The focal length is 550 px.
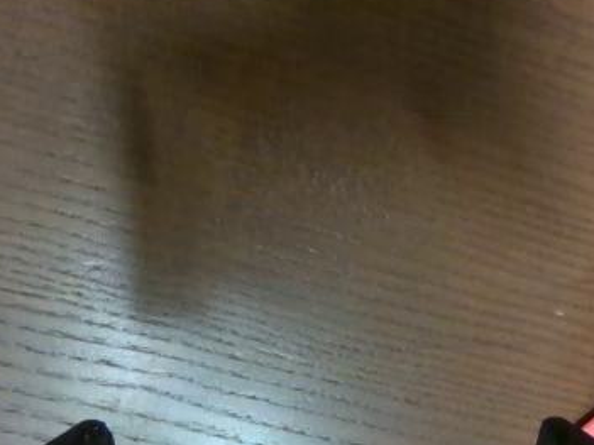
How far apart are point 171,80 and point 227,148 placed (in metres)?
0.02

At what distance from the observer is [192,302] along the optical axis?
6.04 inches

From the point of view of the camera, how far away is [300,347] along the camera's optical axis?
0.16 m

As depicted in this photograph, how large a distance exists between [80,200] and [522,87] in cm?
12.4

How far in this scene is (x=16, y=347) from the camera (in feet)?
0.49

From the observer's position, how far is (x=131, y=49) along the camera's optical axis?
142 mm

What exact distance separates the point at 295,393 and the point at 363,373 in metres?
0.02

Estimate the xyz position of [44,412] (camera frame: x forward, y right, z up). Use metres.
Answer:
(0.154, -0.071, -0.054)

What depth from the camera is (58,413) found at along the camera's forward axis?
15.4 cm

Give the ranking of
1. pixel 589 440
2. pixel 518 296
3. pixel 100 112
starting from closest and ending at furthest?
1. pixel 589 440
2. pixel 100 112
3. pixel 518 296

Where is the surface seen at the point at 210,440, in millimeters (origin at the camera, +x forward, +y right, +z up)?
(160, -26, -65)

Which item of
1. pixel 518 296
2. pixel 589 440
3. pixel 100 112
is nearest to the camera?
pixel 589 440

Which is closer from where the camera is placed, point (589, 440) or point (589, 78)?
point (589, 440)

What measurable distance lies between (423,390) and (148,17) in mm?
130

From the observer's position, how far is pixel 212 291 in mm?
154

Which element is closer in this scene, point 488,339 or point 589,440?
point 589,440

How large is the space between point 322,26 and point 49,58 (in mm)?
69

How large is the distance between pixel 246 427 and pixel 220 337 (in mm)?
29

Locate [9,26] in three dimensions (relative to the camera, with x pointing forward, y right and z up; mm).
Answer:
(138, -70, 48)

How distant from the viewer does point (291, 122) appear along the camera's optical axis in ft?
0.49

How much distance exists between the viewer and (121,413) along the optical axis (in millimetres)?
156

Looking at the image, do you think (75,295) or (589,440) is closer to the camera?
(589,440)

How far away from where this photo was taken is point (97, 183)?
0.479 ft
